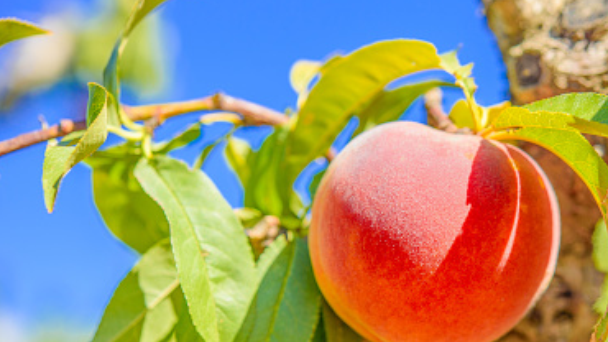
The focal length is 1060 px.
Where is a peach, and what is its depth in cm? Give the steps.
Position in the image: (431, 237)
Edge pixels: (309, 231), (556, 247)
Size in the image = √((556 - 309)² + (247 - 231)²) = 248 px
Actual size ≈ 7.5 cm
Depth = focal length · actual size / size in the image = 1060 · 7.5 / 248 = 32.1 cm
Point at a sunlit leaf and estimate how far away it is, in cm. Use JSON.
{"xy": [605, 194], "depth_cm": 29.6}
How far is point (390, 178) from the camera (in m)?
0.319
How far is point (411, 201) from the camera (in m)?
0.315
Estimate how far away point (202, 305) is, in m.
0.321
